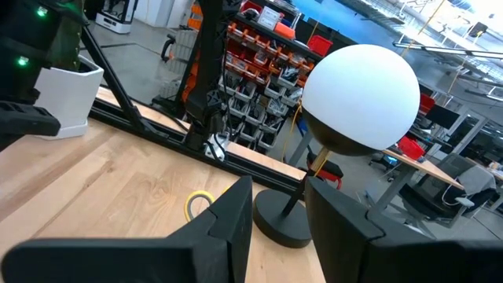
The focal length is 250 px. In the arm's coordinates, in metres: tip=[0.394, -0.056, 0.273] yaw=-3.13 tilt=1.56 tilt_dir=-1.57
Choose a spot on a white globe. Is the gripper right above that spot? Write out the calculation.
White globe: at (361, 86)
Where the gripper would land: below the picture
Error right in the picture: about 0.150 m
Error up in the picture: about 0.309 m
Picture right, in the arm's axes = (cos(yaw), sin(yaw)) = (cos(-3.13), sin(-3.13)) = (-1.000, -0.012)
Picture up, in the arm's axes = (-sin(yaw), cos(yaw)) = (0.012, -1.000)
Move = error right * picture right + error up * picture up = 0.150 * (-1.000, -0.012) + 0.309 * (0.012, -1.000) = (-0.146, -0.311) m
Goal = tip + move = (0.394, -0.056) + (-0.146, -0.311) = (0.248, -0.367) m
Length of the move = sqrt((-0.146)^2 + (-0.311)^2) = 0.344 m
Lined up (within 0.02 m)? 0.344 >= 0.02, so no
